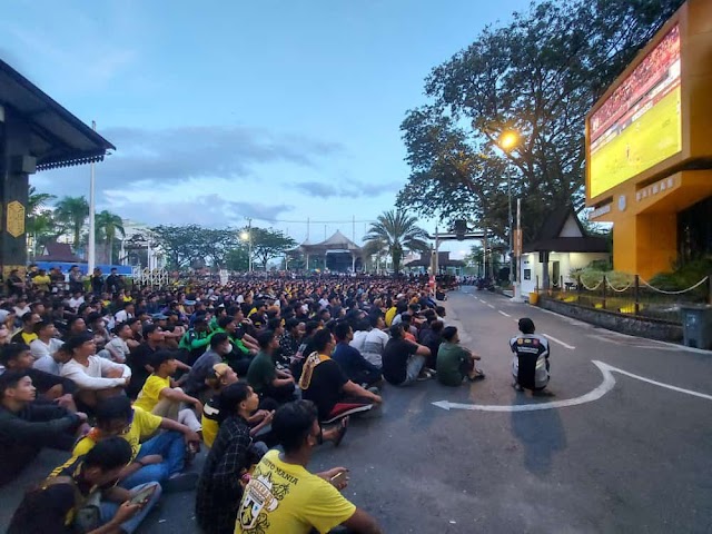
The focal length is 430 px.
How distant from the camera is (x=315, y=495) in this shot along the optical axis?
2105 mm

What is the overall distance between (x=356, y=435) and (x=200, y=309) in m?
6.90

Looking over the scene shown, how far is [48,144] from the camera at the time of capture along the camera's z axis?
19.1m

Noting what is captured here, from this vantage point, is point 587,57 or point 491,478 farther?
point 587,57

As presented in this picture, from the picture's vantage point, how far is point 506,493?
11.8ft

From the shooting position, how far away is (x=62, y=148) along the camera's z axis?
63.5 ft

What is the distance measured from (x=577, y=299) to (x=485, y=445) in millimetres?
14298

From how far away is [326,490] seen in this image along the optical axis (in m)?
2.13

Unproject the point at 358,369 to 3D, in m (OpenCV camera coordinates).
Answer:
(0.04, 1.46, 6.05)

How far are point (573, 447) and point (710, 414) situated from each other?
7.88 feet

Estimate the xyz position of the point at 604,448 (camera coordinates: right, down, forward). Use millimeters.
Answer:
(2574, 1883, 4406)

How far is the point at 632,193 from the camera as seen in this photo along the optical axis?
1734 cm

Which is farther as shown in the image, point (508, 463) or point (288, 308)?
point (288, 308)

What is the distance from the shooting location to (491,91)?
3028cm

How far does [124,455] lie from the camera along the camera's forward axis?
268cm

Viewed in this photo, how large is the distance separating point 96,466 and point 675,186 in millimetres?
16740

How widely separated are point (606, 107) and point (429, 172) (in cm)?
1594

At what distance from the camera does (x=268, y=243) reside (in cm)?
6550

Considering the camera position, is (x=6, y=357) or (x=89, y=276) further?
(x=89, y=276)

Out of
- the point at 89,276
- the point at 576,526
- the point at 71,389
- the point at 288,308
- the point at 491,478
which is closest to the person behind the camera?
the point at 576,526

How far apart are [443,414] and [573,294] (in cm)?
1421

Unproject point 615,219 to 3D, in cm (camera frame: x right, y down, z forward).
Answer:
(1167, -212, 1912)

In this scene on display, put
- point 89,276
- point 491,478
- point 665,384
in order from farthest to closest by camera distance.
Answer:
point 89,276, point 665,384, point 491,478
